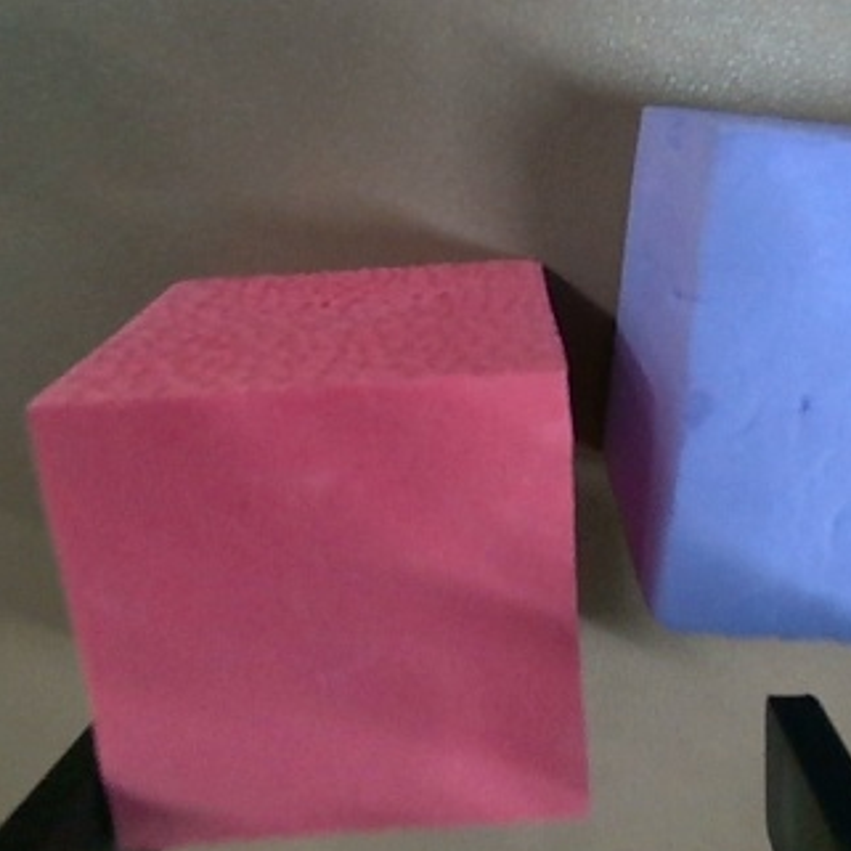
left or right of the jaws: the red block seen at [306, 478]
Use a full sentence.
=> Relative to the end effector, the red block seen at [306, 478] falls on the left.
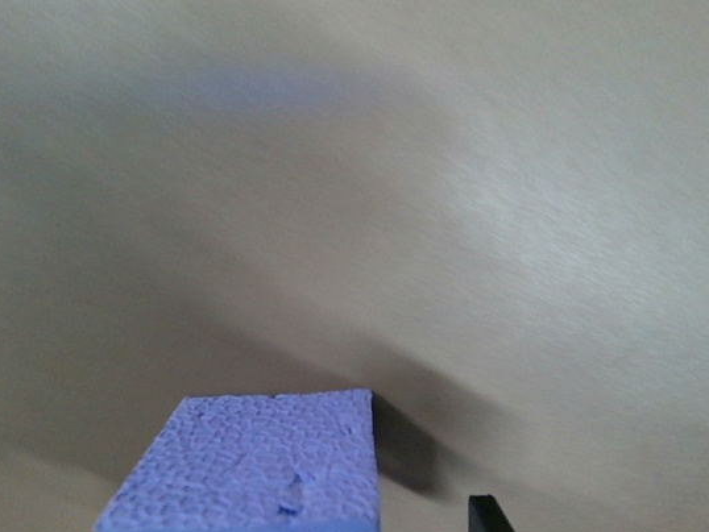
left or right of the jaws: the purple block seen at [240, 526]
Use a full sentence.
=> Relative to the end effector, the purple block seen at [240, 526] falls on the left.
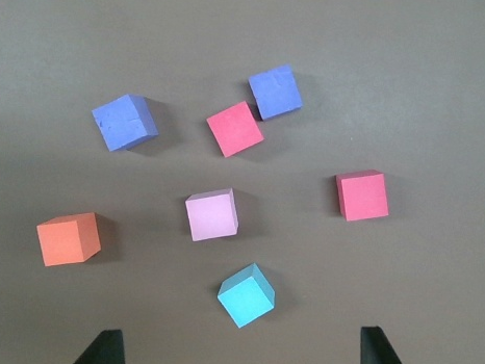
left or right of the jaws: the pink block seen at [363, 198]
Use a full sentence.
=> Relative to the end effector, the pink block seen at [363, 198] falls on the right.
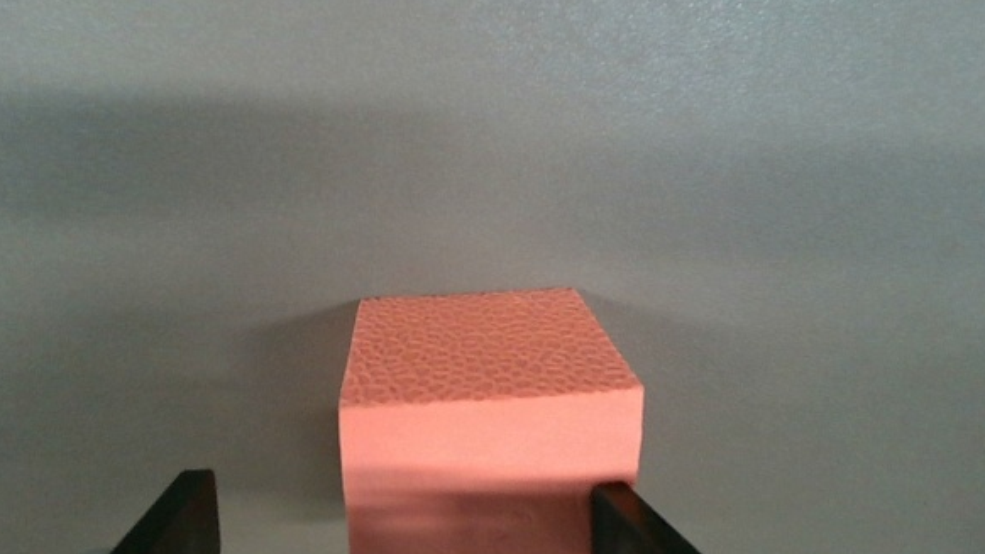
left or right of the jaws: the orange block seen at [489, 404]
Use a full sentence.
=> Relative to the end effector, the orange block seen at [489, 404] falls on the right.
